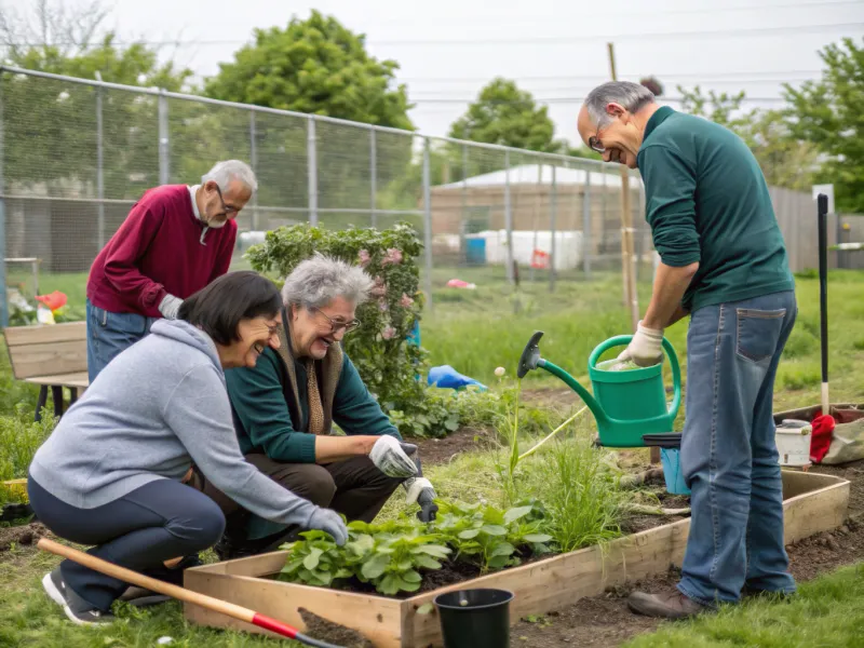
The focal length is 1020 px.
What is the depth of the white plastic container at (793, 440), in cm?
513.3
